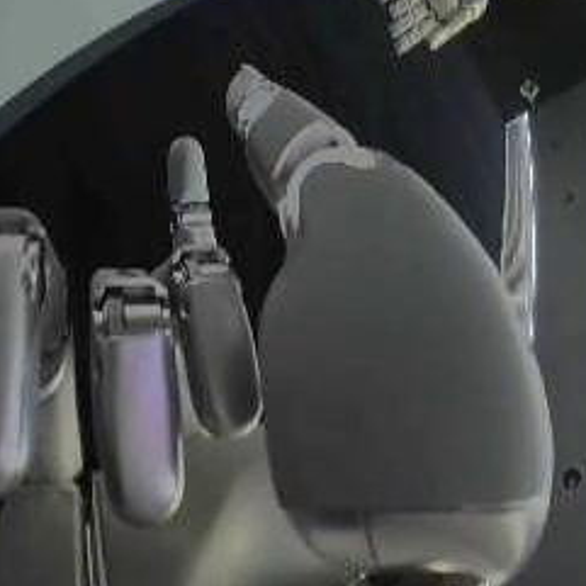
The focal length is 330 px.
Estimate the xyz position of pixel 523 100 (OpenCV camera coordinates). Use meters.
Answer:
(1.929, -1.169, 2.123)

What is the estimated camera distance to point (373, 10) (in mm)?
1243

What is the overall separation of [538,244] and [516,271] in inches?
7.63

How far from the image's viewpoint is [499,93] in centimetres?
220.2

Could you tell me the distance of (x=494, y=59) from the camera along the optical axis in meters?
2.052

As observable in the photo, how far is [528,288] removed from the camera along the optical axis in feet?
5.537

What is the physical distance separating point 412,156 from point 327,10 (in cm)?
59.2

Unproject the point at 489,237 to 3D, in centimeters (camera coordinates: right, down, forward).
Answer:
(120.2, -23.7, 179.4)

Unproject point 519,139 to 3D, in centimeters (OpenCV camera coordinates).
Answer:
(182.6, -90.0, 215.1)

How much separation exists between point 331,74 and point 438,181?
0.704 metres

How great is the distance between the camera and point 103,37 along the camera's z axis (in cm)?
27.0

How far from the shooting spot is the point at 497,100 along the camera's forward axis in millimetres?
2253

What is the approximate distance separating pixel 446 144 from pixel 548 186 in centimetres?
95.9

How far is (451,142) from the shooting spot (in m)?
1.566

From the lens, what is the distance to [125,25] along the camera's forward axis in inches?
11.29

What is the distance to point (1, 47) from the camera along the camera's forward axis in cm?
15.4
